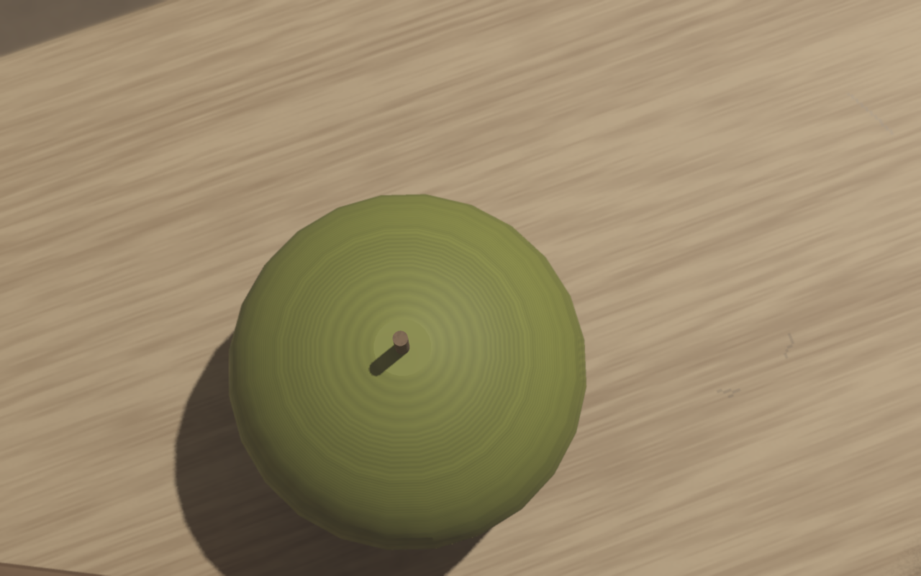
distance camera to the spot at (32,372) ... 297mm
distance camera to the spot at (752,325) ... 300mm
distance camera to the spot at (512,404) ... 239mm
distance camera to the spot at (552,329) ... 247mm
